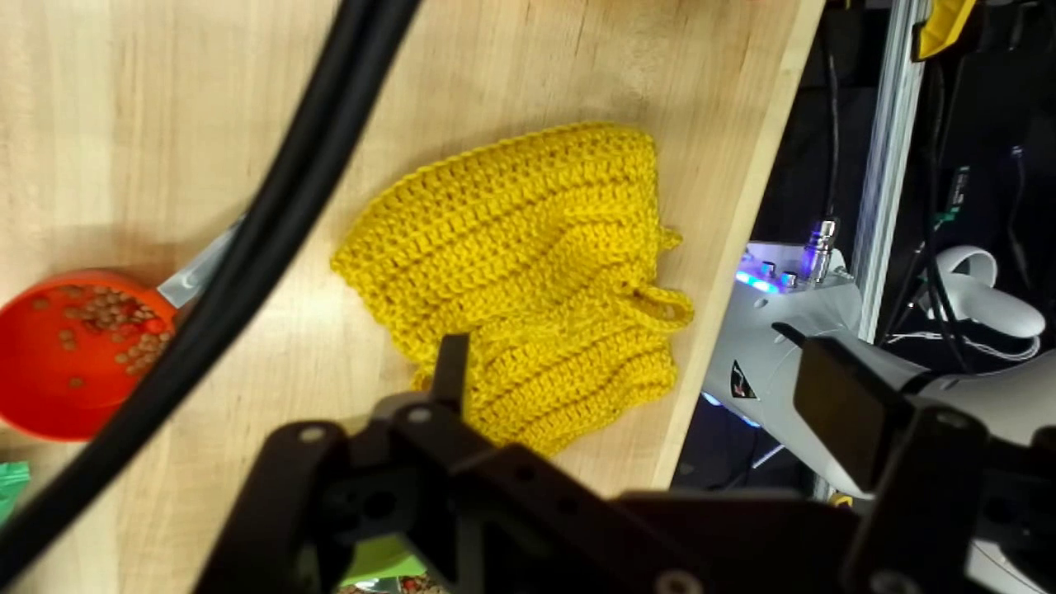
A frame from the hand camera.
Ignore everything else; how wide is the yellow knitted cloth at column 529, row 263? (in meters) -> 0.154m.
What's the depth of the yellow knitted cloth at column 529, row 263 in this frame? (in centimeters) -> 31.3cm.
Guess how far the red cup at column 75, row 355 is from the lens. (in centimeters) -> 28.9cm.
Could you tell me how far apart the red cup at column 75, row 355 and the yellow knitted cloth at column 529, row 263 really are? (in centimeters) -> 22.2cm.
